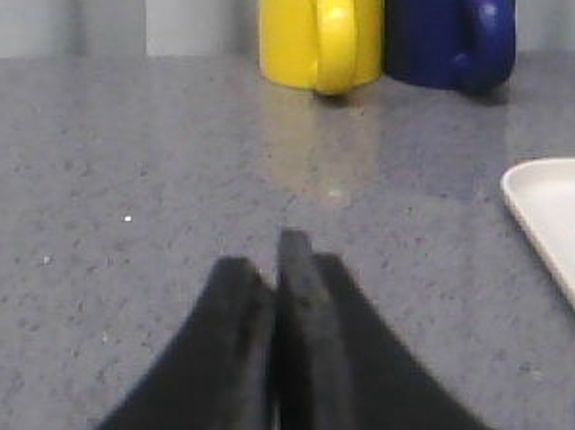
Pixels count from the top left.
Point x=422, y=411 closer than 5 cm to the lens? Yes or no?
no
